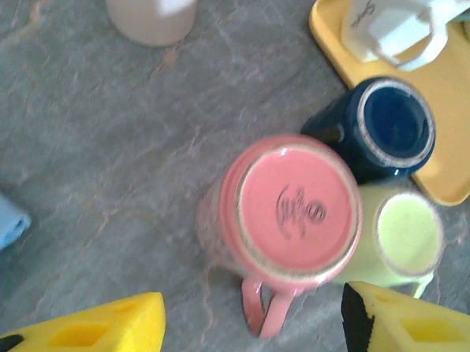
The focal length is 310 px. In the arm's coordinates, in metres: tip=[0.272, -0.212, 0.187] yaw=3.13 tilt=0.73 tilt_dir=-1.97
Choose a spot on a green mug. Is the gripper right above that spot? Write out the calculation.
Green mug: pixel (402, 235)
Spot straight below the gripper: (188, 269)
Gap right in the picture ≈ 0.126 m
Gap up in the picture ≈ 0.023 m
Picture right, in the arm's axes = (cos(yaw), sin(yaw)) = (cos(3.13), sin(3.13)) = (-1.000, 0.012)
Picture up, in the arm's axes = (-sin(yaw), cos(yaw)) = (-0.012, -1.000)
Move = gap right × picture right + gap up × picture up = 0.126 × (-1.000, 0.012) + 0.023 × (-0.012, -1.000) = (-0.126, -0.021) m
Target = tip + move = (0.272, -0.212) + (-0.126, -0.021) = (0.146, -0.233) m
Length of the move = √((-0.126)² + (-0.021)²) = 0.128 m
Lined up (within 0.02 m)? 0.128 ≥ 0.02, so no
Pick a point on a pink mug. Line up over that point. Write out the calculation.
Pink mug: pixel (280, 219)
Spot straight below the gripper: (188, 269)
Gap right in the picture ≈ 0.036 m
Gap up in the picture ≈ 0.030 m
Picture right, in the arm's axes = (cos(yaw), sin(yaw)) = (cos(3.13), sin(3.13)) = (-1.000, 0.012)
Picture up, in the arm's axes = (-sin(yaw), cos(yaw)) = (-0.012, -1.000)
Move = gap right × picture right + gap up × picture up = 0.036 × (-1.000, 0.012) + 0.030 × (-0.012, -1.000) = (-0.036, -0.030) m
Target = tip + move = (0.272, -0.212) + (-0.036, -0.030) = (0.236, -0.242) m
Length of the move = √((-0.036)² + (-0.030)²) = 0.047 m
Lined up already (within 0.02 m)? 0.047 ≥ 0.02, so no
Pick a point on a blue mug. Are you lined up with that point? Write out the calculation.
Blue mug: pixel (394, 124)
Spot straight below the gripper: (188, 269)
Gap right in the picture ≈ 0.147 m
Gap up in the picture ≈ 0.110 m
Picture right, in the arm's axes = (cos(yaw), sin(yaw)) = (cos(3.13), sin(3.13)) = (-1.000, 0.012)
Picture up, in the arm's axes = (-sin(yaw), cos(yaw)) = (-0.012, -1.000)
Move = gap right × picture right + gap up × picture up = 0.147 × (-1.000, 0.012) + 0.110 × (-0.012, -1.000) = (-0.148, -0.108) m
Target = tip + move = (0.272, -0.212) + (-0.148, -0.108) = (0.124, -0.320) m
Length of the move = √((-0.148)² + (-0.108)²) = 0.183 m
Lined up (within 0.02 m)? 0.183 ≥ 0.02, so no
